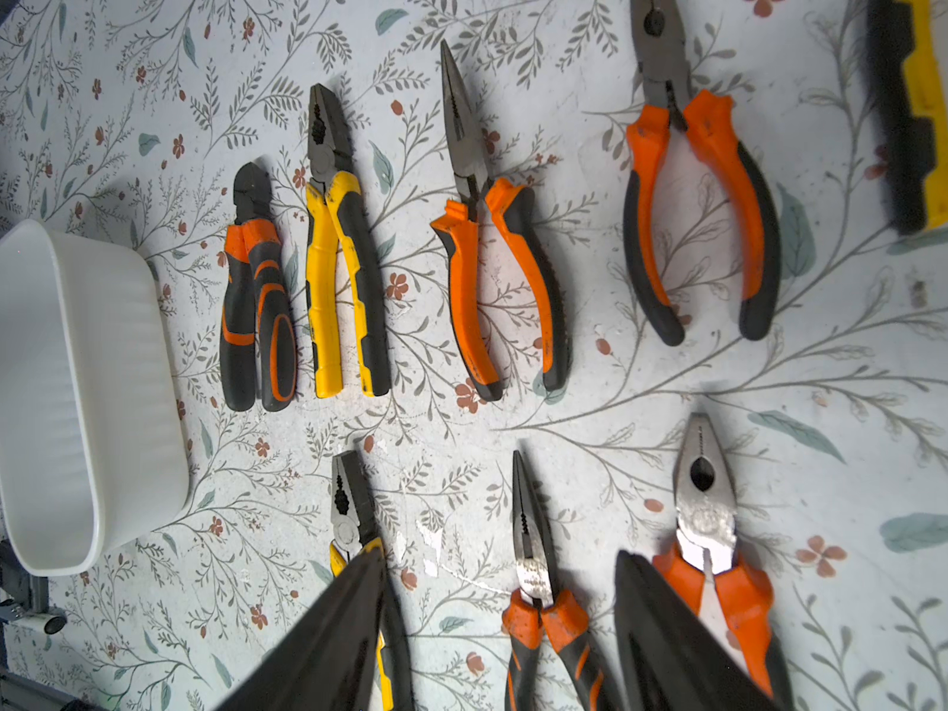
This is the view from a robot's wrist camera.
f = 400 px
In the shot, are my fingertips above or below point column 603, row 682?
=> In the shot, the fingertips are above point column 603, row 682.
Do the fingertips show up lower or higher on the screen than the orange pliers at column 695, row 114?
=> The fingertips are lower in the picture.
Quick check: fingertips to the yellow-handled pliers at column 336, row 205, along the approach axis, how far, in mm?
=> Roughly 180 millimetres.
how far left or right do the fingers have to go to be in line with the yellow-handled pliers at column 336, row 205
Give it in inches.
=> Probably 3.9 inches to the left.
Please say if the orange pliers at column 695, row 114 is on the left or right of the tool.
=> Right, that's it.
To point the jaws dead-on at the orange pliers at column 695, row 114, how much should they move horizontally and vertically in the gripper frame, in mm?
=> Shift 73 millimetres to the right and 94 millimetres up.
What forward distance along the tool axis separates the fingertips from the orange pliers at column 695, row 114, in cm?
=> 11.3 centimetres more.
